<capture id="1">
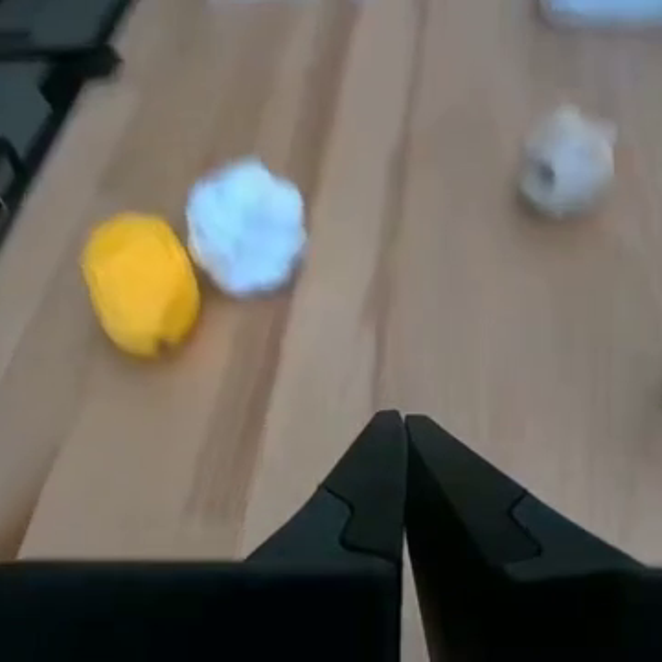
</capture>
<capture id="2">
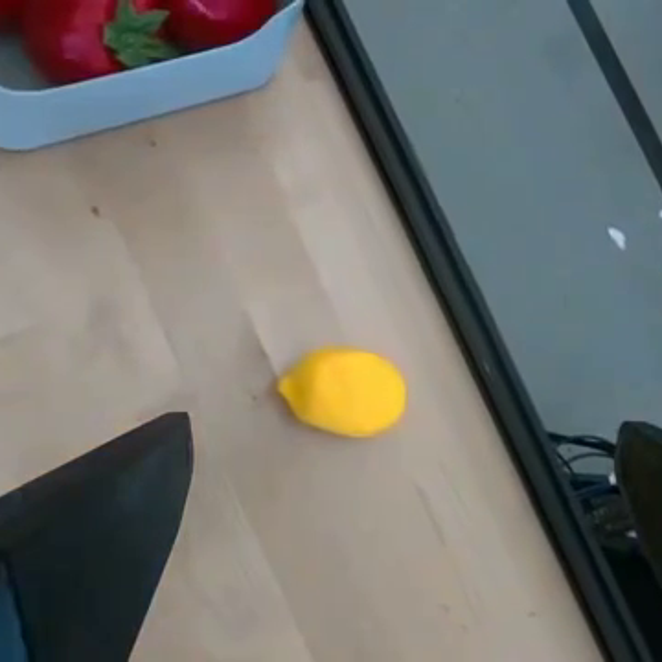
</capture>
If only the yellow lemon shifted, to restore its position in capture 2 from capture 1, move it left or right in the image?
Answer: Right.
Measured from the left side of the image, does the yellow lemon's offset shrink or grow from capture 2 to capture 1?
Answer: Shrink.
